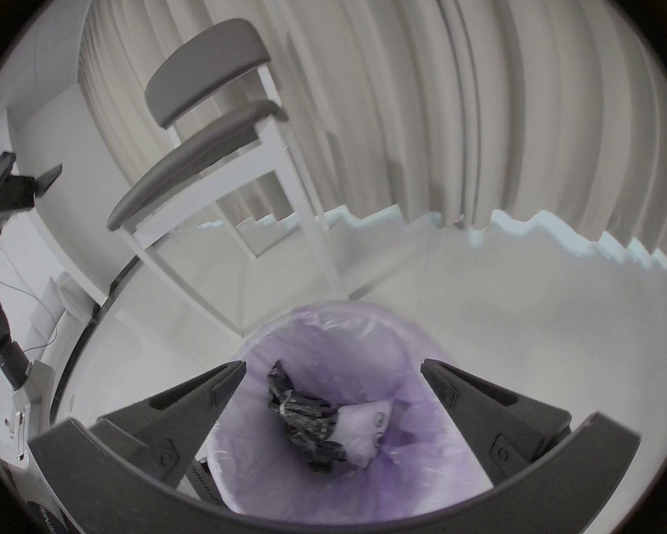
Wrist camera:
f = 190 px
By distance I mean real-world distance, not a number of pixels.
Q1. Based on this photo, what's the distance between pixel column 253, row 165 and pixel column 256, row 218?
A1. 825 mm.

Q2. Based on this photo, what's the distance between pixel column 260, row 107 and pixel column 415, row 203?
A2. 506 mm.

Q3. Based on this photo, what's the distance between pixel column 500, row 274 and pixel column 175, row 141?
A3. 1004 mm.

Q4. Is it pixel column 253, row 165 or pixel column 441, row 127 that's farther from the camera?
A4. Pixel column 441, row 127.

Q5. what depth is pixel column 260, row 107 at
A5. 182 mm.

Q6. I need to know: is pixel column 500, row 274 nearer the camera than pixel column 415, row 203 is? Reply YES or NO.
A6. YES.

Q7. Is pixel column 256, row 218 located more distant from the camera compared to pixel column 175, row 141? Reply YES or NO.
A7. YES.

